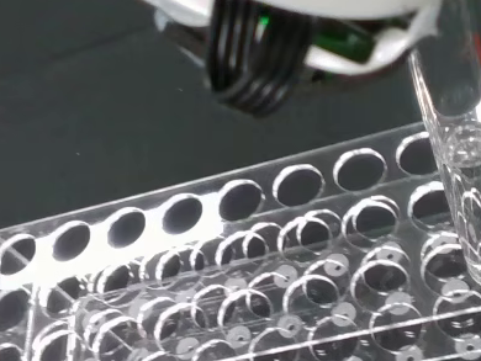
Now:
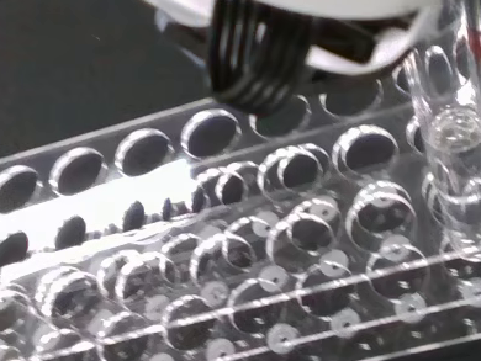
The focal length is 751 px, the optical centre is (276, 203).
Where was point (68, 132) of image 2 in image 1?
[154, 176]
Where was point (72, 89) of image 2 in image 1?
[157, 137]
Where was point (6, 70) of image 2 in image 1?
[98, 118]
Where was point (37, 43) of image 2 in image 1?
[126, 95]
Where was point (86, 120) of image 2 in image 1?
[171, 165]
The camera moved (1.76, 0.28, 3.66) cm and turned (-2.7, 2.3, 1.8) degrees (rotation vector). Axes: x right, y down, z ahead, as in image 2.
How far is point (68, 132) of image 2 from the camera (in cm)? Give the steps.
Match in image 1: (154, 176)
Lens distortion: small
Without the rotation = (154, 176) rotated by (2.7, -2.3, -1.8) degrees = (121, 145)
Disparity in x = 121 − 68 = 53 px
Pixels from centre = 121 − 276 = -155 px
Depth = (focal length × move right − pixels from centre × move ahead) / disparity = (751 × 1.76 − (-155) × 3.66) / 53 = (1321.76 − (-567.3)) / 53 = 1889.06 / 53 = 35.6 cm
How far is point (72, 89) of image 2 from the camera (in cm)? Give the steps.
Match in image 1: (157, 137)
Lens distortion: small
Without the rotation = (157, 137) rotated by (2.7, -2.3, -1.8) degrees = (123, 105)
Disparity in x = 123 − 72 = 51 px
Pixels from centre = 123 − 276 = -153 px
Depth = (focal length × move right − pixels from centre × move ahead) / disparity = (751 × 1.76 − (-153) × 3.66) / 51 = (1321.76 − (-559.98)) / 51 = 1881.74 / 51 = 36.9 cm
